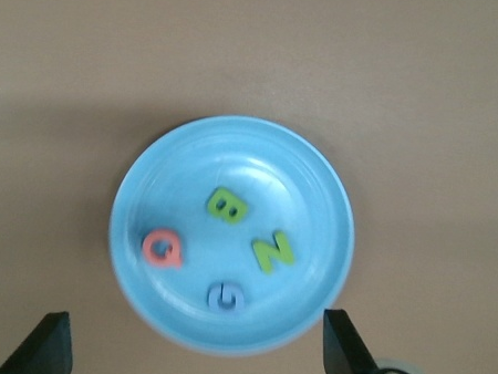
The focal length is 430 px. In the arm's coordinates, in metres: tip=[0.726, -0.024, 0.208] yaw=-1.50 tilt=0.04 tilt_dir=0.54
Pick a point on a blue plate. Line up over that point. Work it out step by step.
Blue plate: pixel (230, 224)
Going straight down, the gripper lands at: (213, 213)
Gap right in the image ≈ 0.014 m
Gap up in the image ≈ -0.011 m
Image right, in the arm's axes = (cos(yaw), sin(yaw)) = (cos(-1.50), sin(-1.50)) = (0.071, -0.997)
Image up, in the arm's axes = (-sin(yaw), cos(yaw)) = (0.997, 0.071)
Move = gap right · image right + gap up · image up = 0.014 · (0.071, -0.997) + (-0.011) · (0.997, 0.071) = (-0.010, -0.015) m
Target = tip + move = (0.726, -0.024) + (-0.010, -0.015) = (0.716, -0.039) m
Length of the move = √((-0.010)² + (-0.015)²) = 0.018 m
Lined up already (within 0.02 m)? 0.018 < 0.02, so yes
